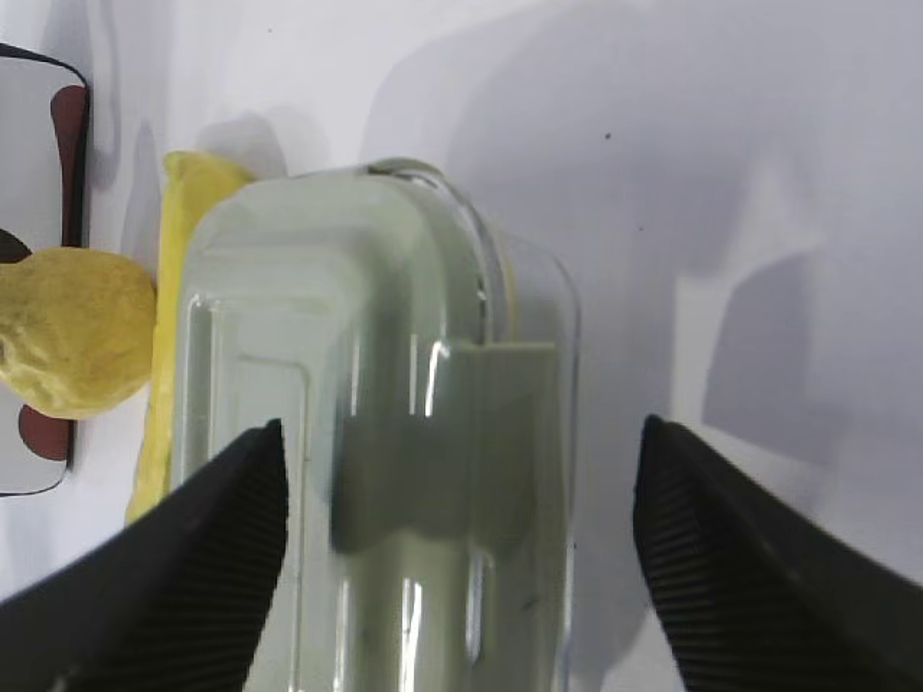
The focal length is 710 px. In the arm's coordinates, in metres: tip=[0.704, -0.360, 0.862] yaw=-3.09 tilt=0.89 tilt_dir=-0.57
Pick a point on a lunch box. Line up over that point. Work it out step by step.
Lunch box: at (382, 434)
Spot straight below the gripper: (457, 467)
Gap right in the image ≈ -0.005 m
Gap up in the image ≈ 0.006 m
Image right, in the arm's axes = (cos(yaw), sin(yaw)) = (cos(-3.09), sin(-3.09)) = (-0.999, -0.052)
Image up, in the arm's axes = (-sin(yaw), cos(yaw)) = (0.052, -0.999)
Move = gap right × image right + gap up × image up = -0.005 × (-0.999, -0.052) + 0.006 × (0.052, -0.999) = (0.005, -0.006) m
Target = tip + move = (0.704, -0.360) + (0.005, -0.006) = (0.709, -0.366) m
Distance to move = √(0.005² + (-0.006)²) = 0.008 m
Lined up already (within 0.02 m)? 0.008 < 0.02, so yes
